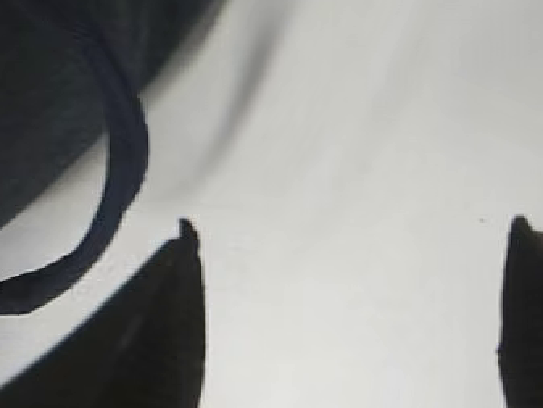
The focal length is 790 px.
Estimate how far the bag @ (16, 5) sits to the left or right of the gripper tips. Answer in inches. 3.8 inches to the left
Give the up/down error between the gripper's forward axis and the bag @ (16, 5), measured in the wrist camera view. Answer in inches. 0.2 inches up
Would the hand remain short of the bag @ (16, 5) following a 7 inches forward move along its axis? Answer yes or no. no
